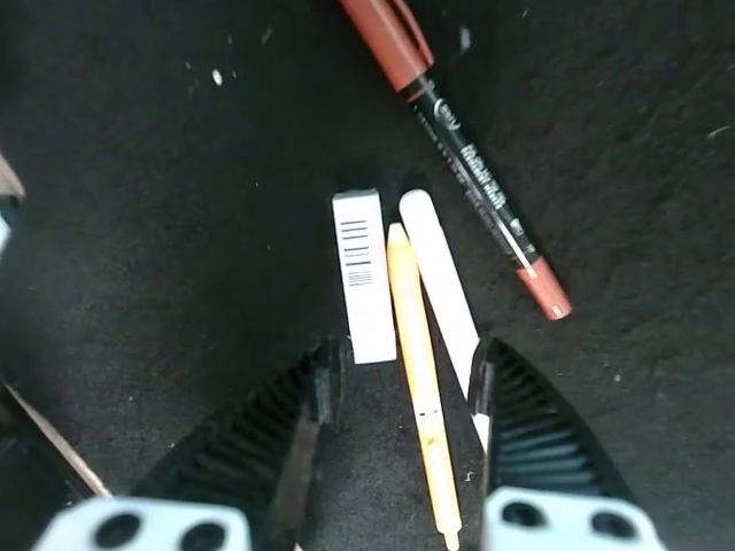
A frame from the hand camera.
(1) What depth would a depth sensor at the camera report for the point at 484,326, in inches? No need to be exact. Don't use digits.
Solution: Eight inches.
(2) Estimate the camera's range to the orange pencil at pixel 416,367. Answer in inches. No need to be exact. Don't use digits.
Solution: Eight inches.
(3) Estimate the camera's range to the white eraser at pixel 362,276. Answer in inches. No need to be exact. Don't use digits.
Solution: Seven inches.
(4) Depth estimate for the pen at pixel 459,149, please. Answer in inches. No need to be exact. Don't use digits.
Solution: Seven inches.
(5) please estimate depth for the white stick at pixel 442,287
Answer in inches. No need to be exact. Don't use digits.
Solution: Eight inches.
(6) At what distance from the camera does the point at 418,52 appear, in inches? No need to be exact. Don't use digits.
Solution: Seven inches.
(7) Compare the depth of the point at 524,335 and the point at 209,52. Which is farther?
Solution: The point at 524,335.
